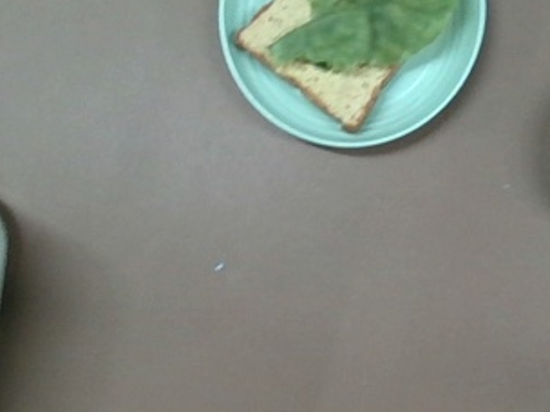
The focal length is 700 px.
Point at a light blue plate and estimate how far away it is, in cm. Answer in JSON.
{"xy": [429, 80], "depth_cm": 53.4}
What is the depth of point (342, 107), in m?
0.526
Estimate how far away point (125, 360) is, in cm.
57.5
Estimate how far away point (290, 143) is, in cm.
55.3
